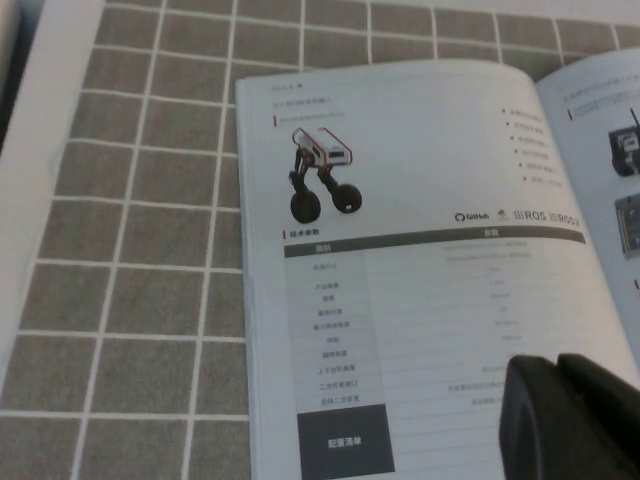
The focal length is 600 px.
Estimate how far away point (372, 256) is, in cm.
35.1
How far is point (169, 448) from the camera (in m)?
0.295
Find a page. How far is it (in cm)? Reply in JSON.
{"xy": [441, 260], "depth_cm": 35.2}
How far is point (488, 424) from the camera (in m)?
0.307
